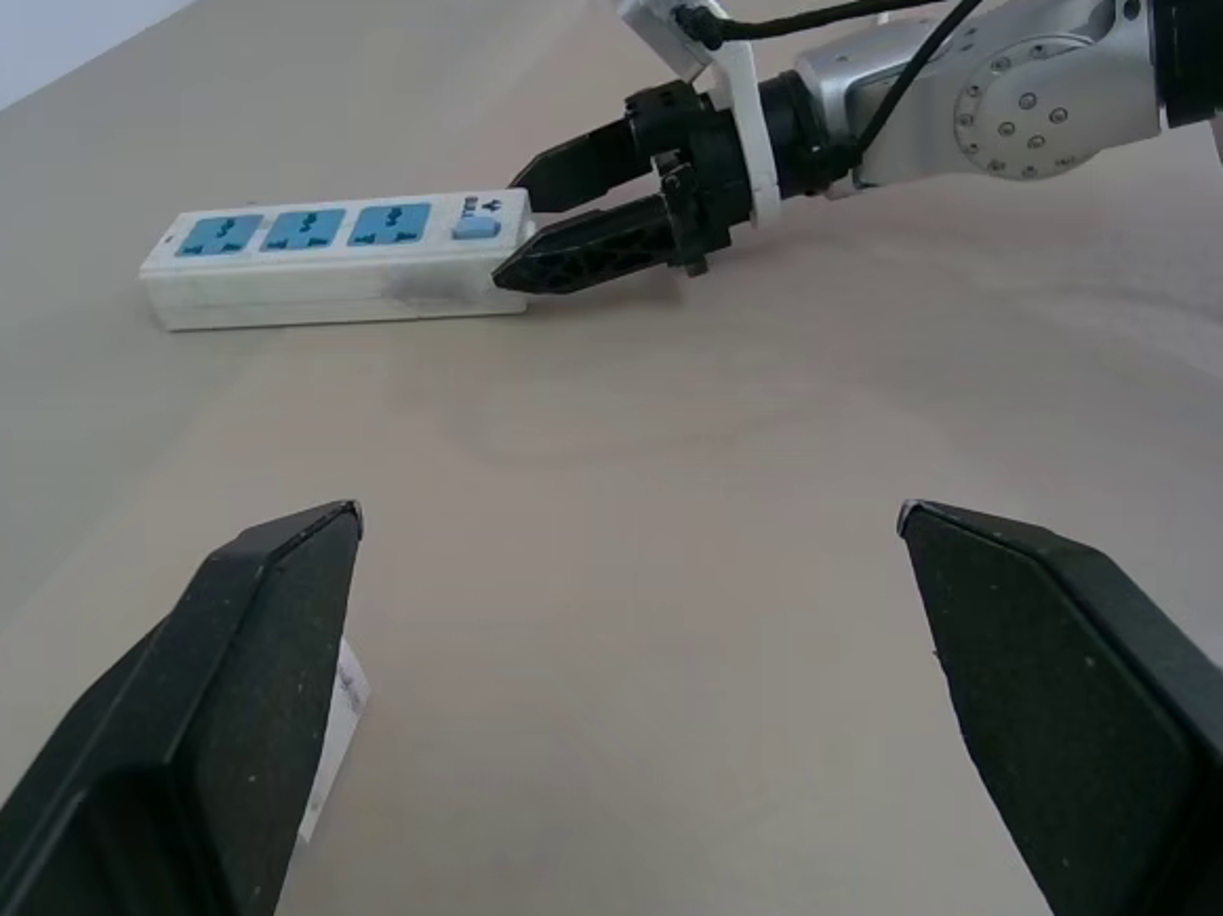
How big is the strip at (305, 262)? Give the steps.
Actual size ≈ 16.4 cm
Edge pixels: (139, 271), (511, 251)
Size in the image = sqrt((511 - 139)^2 + (271 - 251)^2) = 373 px
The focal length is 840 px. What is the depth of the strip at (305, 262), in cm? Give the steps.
Depth = focal length * actual size / size in the image = 840 * 16.4 / 373 = 36.9 cm
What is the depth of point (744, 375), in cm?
32.1
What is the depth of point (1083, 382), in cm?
30.2
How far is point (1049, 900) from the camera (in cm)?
7.4
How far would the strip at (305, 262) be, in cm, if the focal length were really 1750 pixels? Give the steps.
Depth = focal length * actual size / size in the image = 1750 * 16.4 / 373 = 76.9 cm
